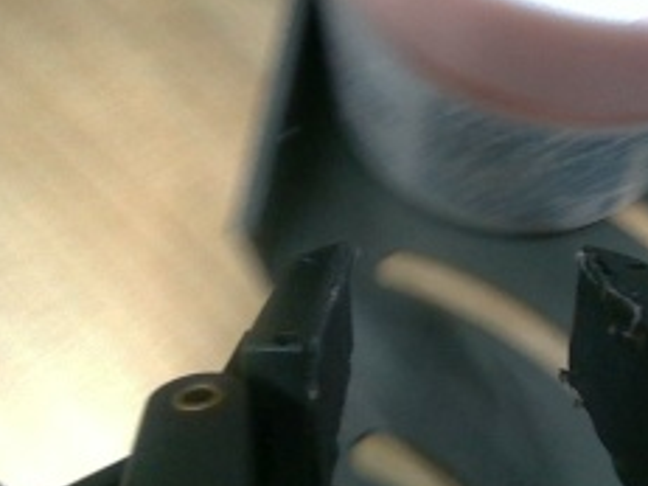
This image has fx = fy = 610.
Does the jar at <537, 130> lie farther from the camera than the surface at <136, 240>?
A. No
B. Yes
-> A
